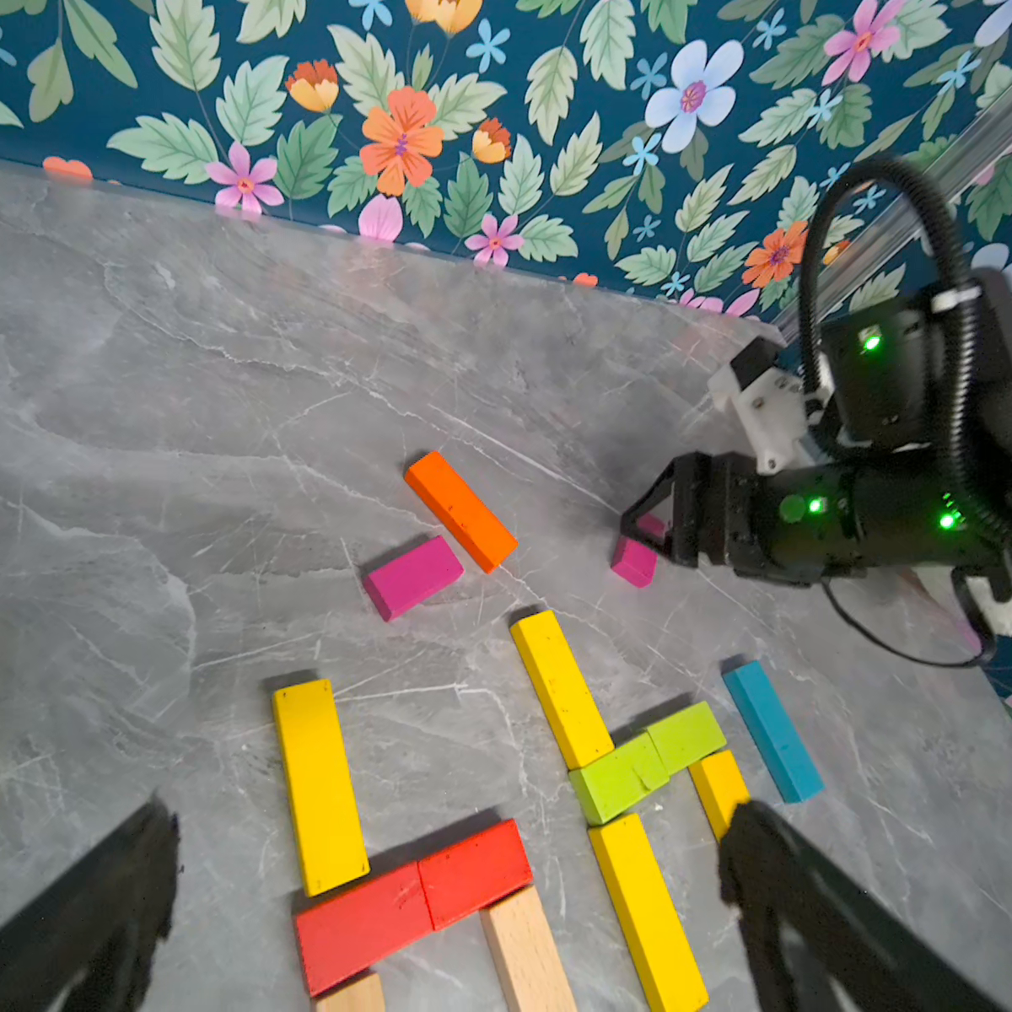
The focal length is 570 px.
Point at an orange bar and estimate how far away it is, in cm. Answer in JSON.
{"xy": [437, 482], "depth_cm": 40.3}
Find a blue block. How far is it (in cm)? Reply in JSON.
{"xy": [791, 767], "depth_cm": 40.0}
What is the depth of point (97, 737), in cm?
26.8
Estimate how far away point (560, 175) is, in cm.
53.1
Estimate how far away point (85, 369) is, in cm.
35.7
